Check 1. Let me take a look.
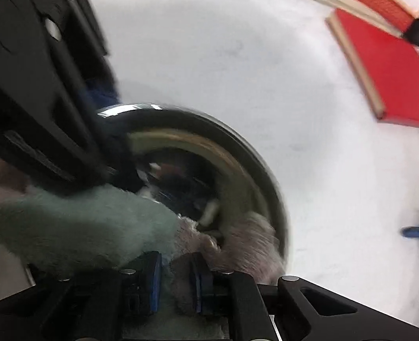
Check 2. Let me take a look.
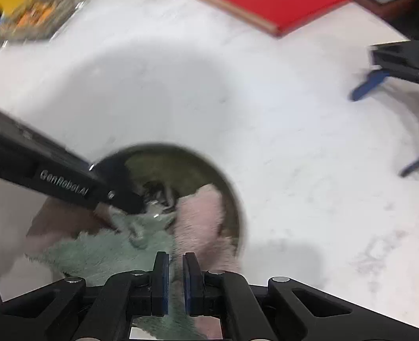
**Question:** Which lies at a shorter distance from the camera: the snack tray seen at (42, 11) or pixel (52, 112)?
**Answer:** pixel (52, 112)

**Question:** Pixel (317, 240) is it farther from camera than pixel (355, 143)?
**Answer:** No

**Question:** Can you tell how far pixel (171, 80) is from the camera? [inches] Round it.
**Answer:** 13

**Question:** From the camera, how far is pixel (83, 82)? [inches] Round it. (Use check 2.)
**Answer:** 13

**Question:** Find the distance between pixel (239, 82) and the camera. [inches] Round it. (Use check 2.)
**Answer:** 13

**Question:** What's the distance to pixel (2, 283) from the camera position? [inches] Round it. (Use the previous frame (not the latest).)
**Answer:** 6

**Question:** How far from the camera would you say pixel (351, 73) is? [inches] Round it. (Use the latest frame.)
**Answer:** 14

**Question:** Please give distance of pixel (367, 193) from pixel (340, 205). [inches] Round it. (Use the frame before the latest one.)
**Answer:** 2

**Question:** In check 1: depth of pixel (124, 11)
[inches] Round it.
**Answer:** 10

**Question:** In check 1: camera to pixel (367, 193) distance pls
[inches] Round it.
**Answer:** 11

